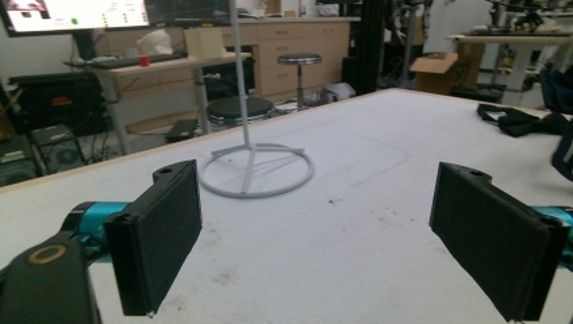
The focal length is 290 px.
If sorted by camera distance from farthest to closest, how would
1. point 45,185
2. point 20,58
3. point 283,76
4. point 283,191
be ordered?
point 283,76
point 20,58
point 45,185
point 283,191

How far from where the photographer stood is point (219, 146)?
0.42m

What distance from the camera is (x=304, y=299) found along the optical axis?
0.19 metres

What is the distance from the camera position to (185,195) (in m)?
0.09

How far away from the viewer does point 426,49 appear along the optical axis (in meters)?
3.89

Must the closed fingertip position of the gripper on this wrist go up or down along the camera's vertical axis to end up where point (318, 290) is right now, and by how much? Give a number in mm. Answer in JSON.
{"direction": "down", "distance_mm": 78}

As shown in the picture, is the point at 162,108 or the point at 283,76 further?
the point at 283,76

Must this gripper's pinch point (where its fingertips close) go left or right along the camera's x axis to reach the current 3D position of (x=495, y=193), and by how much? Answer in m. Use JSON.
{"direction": "right", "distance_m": 0.043}

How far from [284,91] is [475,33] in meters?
1.82

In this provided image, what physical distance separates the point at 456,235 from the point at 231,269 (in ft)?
0.54

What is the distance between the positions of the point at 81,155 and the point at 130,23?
28.14 inches

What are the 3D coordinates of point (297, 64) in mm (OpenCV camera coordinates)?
(77, -666, 1997)

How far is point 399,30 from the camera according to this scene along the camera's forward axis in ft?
11.38

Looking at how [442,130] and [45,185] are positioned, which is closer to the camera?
[45,185]

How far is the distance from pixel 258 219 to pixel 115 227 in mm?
208

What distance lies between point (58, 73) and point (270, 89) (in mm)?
1791

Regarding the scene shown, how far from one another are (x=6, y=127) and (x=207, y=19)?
152.4 cm

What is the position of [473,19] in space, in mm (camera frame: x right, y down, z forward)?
(2843, -2166, 4422)

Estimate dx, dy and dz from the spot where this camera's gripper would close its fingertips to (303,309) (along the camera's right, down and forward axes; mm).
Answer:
(1, 84, 67)

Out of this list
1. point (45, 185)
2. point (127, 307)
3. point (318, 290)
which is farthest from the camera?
point (45, 185)

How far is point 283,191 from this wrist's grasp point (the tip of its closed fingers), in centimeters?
19.1

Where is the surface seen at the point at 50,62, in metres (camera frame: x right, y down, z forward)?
(-1.890, -0.794, 2.330)

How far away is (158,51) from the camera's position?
1621mm

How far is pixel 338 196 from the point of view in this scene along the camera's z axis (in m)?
0.30

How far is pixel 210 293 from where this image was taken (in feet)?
0.64

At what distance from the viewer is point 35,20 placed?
1.22 meters

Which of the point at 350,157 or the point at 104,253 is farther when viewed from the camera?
the point at 350,157
